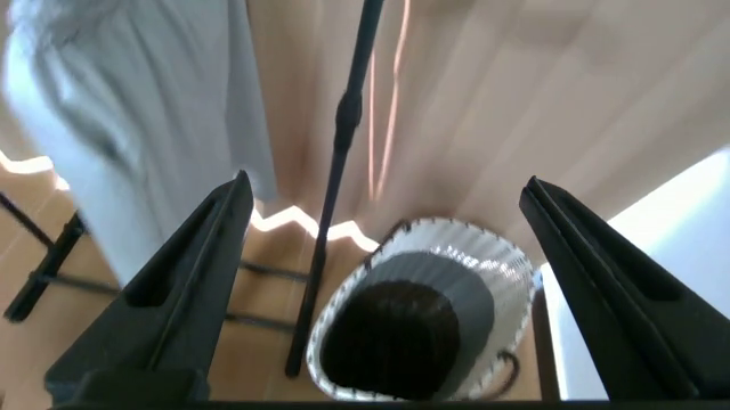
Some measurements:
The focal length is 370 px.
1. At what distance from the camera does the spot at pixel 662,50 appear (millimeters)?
Roughly 646 mm
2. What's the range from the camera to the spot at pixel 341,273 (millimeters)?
Roughly 1190 mm
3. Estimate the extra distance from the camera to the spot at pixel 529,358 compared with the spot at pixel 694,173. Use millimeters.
Roughly 390 mm
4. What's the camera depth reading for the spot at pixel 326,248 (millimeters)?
Roughly 1218 mm
